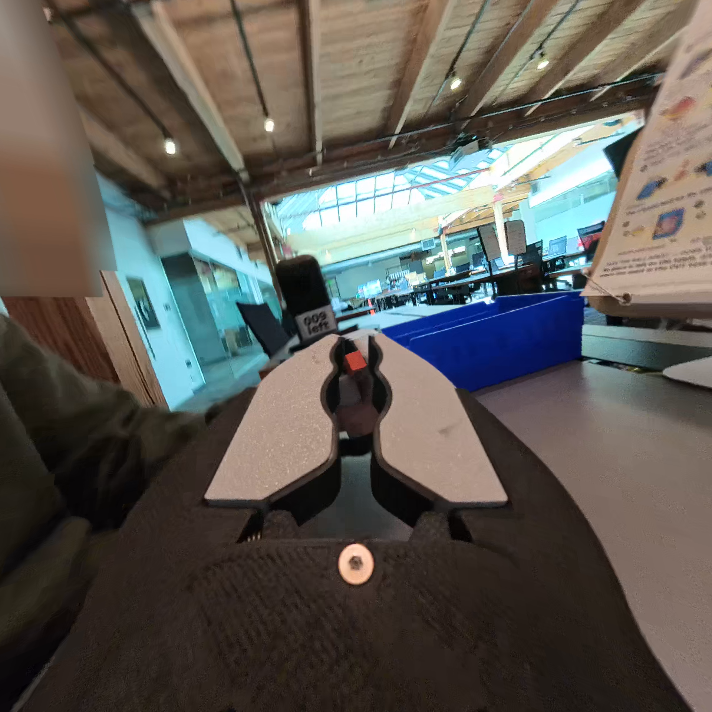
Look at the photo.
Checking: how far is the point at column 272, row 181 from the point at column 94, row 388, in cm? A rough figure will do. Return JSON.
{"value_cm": 551}

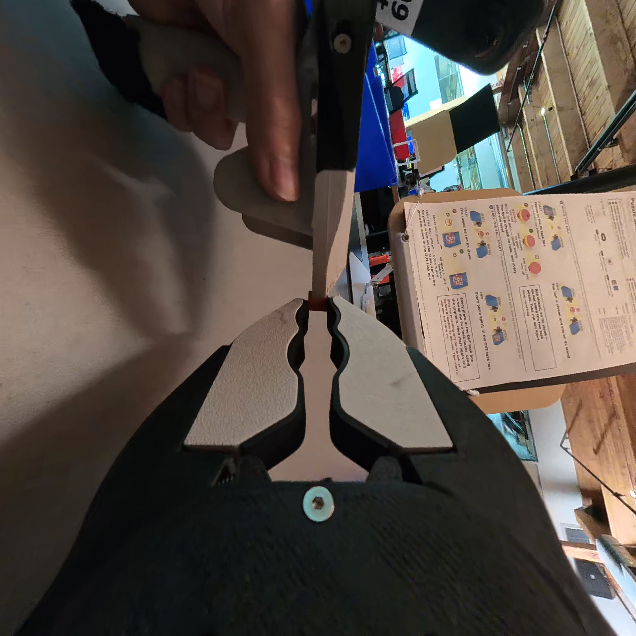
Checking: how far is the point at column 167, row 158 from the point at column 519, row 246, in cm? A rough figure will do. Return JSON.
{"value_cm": 47}

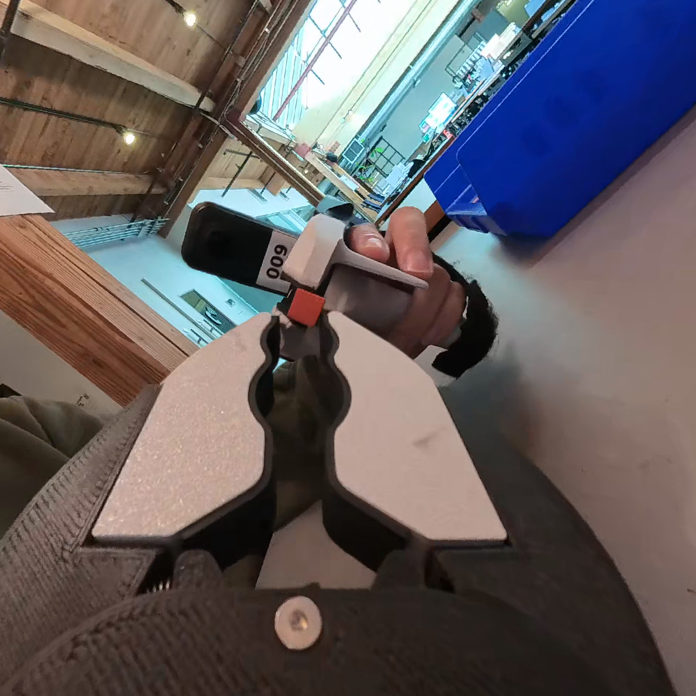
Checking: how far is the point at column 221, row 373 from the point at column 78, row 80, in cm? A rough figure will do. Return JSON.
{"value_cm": 443}

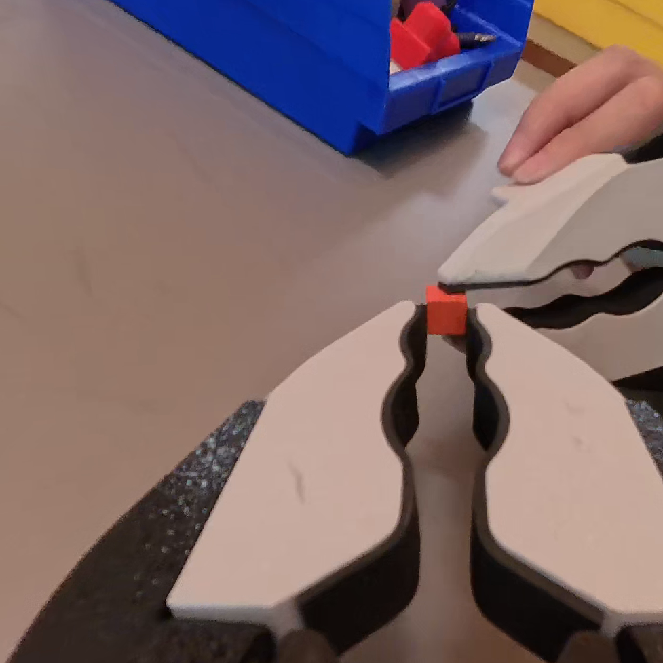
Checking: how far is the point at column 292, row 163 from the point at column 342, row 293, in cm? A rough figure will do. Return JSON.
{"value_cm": 10}

